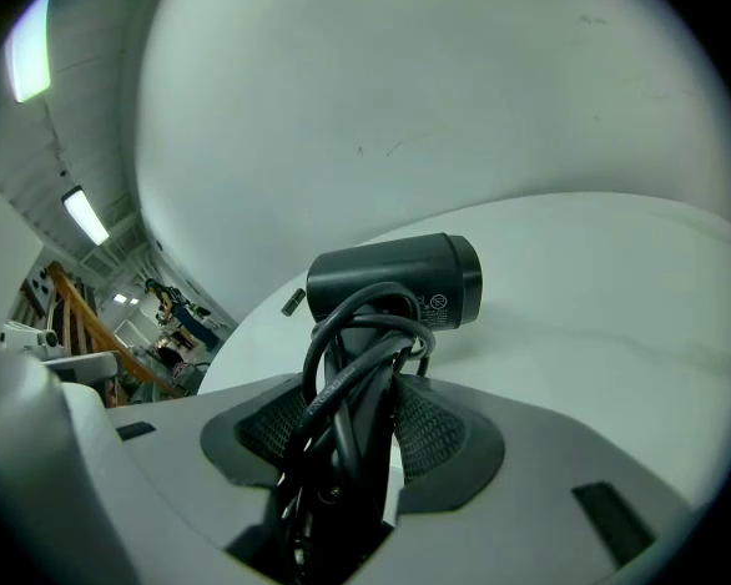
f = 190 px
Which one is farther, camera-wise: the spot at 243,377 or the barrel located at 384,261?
the spot at 243,377
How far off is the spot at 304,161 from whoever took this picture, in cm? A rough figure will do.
44 cm
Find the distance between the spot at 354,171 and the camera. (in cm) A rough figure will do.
42 cm
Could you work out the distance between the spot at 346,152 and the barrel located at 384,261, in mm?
420 mm
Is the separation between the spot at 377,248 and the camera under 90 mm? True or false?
false
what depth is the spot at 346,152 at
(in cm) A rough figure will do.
39 cm
